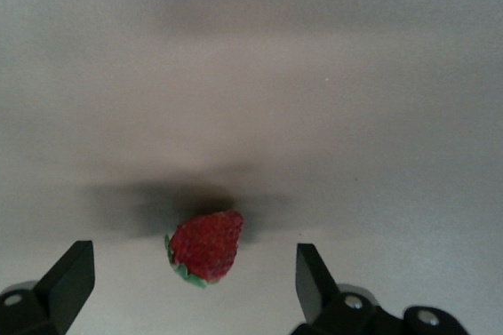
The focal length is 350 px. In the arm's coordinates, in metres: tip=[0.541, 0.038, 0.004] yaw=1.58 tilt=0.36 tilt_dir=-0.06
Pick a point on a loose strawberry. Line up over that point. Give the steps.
Loose strawberry: at (205, 245)
Spot straight below the gripper: (198, 249)
Gap right in the image ≈ 0.004 m
Gap up in the image ≈ 0.014 m
Image right, in the arm's axes = (cos(yaw), sin(yaw)) = (cos(1.58), sin(1.58)) = (-0.009, 1.000)
Image up, in the arm's axes = (-sin(yaw), cos(yaw)) = (-1.000, -0.009)
Move = gap right · image right + gap up · image up = 0.004 · (-0.009, 1.000) + 0.014 · (-1.000, -0.009) = (-0.014, 0.004) m
New position = tip + move = (0.541, 0.038) + (-0.014, 0.004) = (0.527, 0.042) m
Distance to move = √((-0.014)² + 0.004²) = 0.015 m
Already lined up (within 0.02 m)? 0.015 < 0.02, so yes
